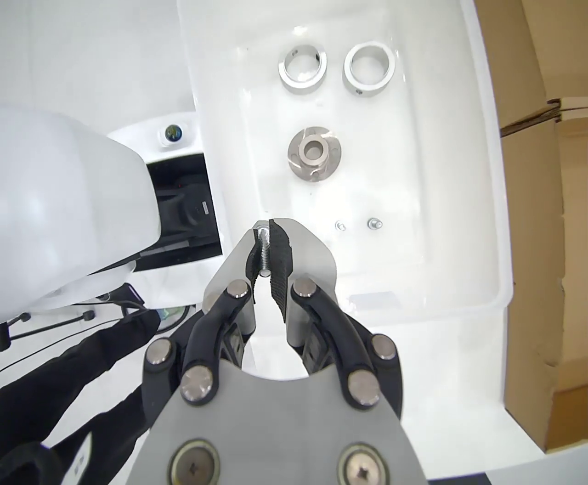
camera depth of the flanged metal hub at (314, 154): 223 millimetres
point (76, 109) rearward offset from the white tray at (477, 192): 783 millimetres
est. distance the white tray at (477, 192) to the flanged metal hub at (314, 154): 177 millimetres
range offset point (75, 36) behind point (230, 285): 875 millimetres
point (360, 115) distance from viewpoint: 227 millimetres
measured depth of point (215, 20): 239 millimetres
